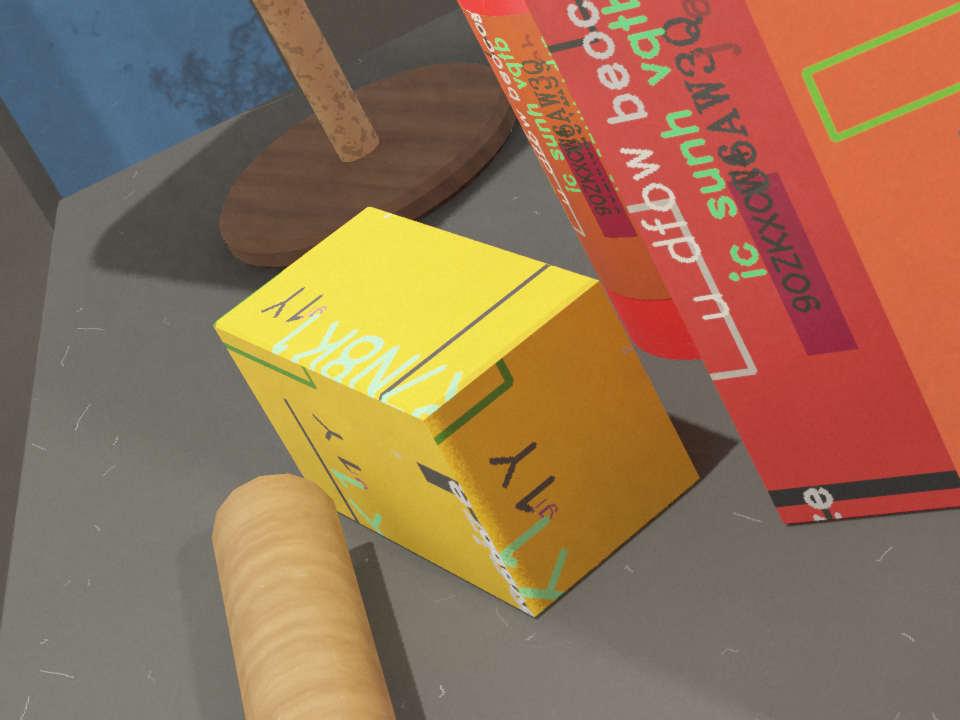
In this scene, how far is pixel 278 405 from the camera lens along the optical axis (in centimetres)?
50.7

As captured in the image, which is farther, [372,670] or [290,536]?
[290,536]

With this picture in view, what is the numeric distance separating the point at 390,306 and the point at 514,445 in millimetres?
44

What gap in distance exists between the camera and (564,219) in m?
0.586

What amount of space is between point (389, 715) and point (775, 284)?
3.74 inches

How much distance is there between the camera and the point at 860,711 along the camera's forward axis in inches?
15.77

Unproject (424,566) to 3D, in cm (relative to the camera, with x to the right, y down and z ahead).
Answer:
(-1.0, 3.9, 49.2)

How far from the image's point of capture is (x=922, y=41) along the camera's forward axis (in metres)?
0.285

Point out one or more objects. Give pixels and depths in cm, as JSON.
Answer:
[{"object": "box", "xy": [461, 403], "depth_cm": 44.3}]

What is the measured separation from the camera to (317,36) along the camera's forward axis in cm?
63.3

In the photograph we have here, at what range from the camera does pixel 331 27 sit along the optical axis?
6.462ft

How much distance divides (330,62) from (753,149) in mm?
250

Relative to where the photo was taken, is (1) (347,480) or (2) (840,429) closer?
(2) (840,429)

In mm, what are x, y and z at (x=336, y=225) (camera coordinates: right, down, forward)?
(-34, -32, 619)

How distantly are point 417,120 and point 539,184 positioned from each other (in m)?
0.055

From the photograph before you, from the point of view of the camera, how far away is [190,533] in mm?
544

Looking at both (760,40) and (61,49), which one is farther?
(61,49)

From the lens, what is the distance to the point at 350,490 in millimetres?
504
